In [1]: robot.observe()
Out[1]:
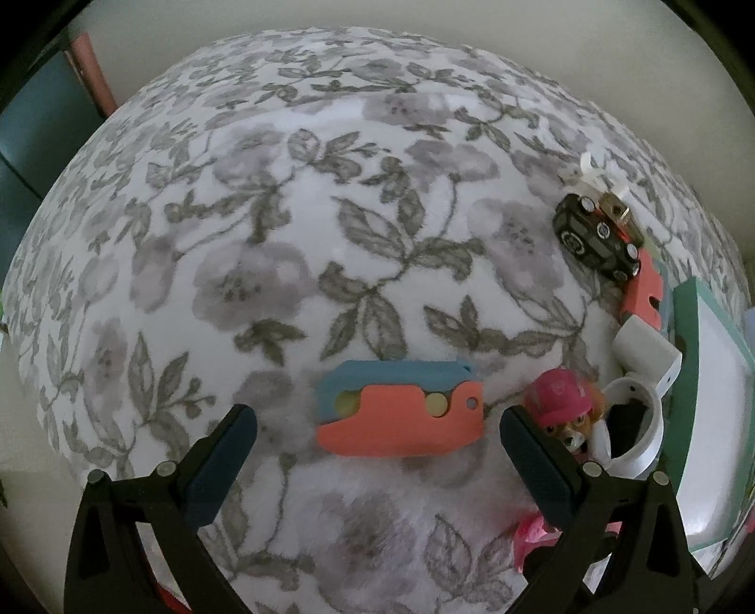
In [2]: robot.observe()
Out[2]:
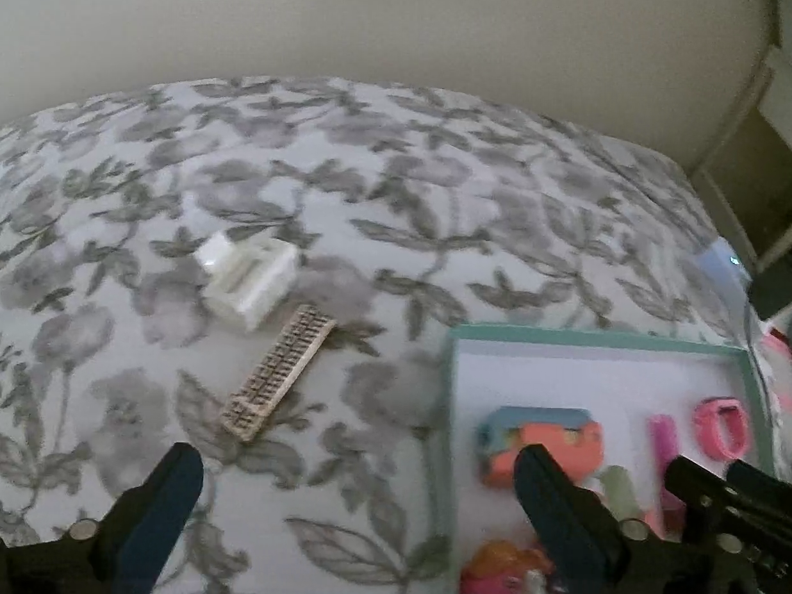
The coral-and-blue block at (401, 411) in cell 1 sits 4.5 in from the camera.
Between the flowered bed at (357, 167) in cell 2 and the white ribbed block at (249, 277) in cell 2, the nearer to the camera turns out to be the white ribbed block.
